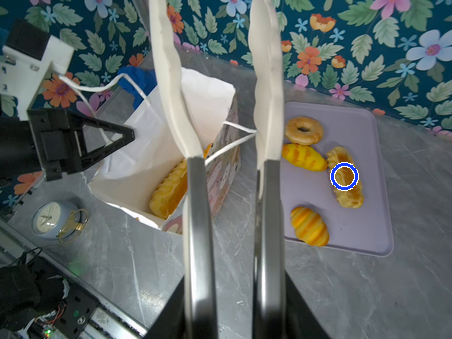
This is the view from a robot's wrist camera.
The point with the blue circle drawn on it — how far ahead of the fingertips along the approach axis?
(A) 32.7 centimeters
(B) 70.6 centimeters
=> (A) 32.7 centimeters
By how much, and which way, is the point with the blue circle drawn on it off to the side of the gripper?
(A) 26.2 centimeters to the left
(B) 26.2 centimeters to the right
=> (B) 26.2 centimeters to the right
